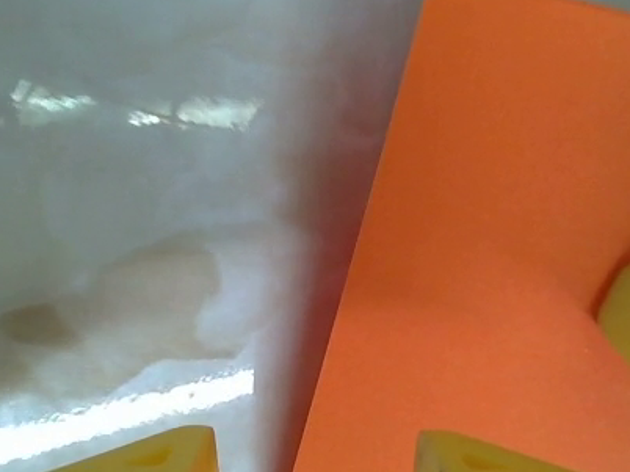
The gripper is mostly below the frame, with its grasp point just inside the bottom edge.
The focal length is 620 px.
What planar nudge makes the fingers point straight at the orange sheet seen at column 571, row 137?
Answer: Right 0.043m, up 0.041m.
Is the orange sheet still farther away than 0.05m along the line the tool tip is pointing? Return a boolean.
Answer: False
